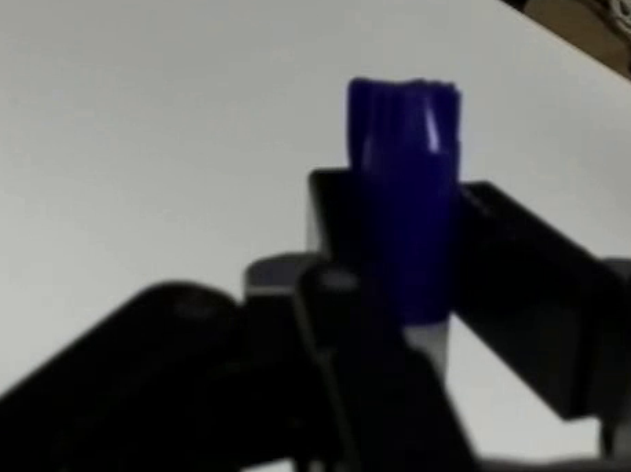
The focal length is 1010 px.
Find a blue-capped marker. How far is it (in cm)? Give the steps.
Pixel: (402, 114)
Opposite edges: (363, 226), (453, 227)
Apparent size = sqrt((453 - 363)^2 + (227 - 226)^2) = 90 px
True size: about 1.4 cm
Depth = focal length * true size / apparent size = 1010 * 1.4 / 90 = 15.7 cm
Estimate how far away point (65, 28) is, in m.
0.386
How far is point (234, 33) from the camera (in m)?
0.425
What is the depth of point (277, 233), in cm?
41.0
